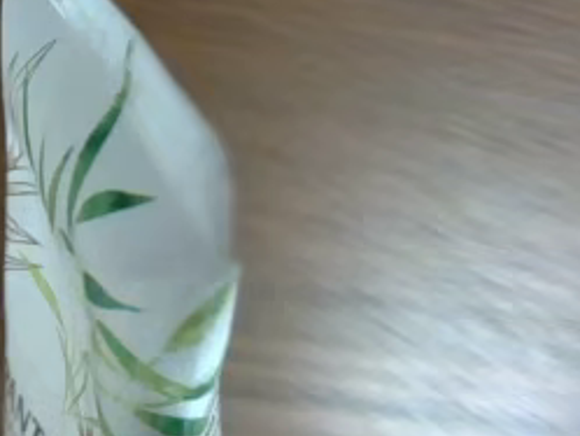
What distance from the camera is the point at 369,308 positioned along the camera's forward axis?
0.168 metres

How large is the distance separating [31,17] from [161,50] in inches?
0.94

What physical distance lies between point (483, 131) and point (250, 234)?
48 millimetres

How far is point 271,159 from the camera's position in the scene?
5.79 inches

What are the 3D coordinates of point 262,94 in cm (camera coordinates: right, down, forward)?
(-0.6, -2.3, 14.1)

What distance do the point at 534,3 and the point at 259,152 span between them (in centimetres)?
5.4

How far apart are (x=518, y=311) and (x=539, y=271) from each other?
0.033 feet

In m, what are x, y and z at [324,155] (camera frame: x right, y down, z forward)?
(0.006, -0.012, 0.149)

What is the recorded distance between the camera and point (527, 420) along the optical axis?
7.50 inches

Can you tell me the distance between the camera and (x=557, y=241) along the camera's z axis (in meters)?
0.168

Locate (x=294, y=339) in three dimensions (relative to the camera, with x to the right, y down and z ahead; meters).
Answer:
(0.000, 0.026, 0.168)

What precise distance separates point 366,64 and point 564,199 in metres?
0.051

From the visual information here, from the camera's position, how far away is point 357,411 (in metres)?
0.181

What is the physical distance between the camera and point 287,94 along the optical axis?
141mm

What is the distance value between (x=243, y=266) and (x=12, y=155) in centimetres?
5.2

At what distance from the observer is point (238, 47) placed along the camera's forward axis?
13.6 centimetres

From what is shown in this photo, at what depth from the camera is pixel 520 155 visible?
156 millimetres

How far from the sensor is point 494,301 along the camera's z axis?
0.172m
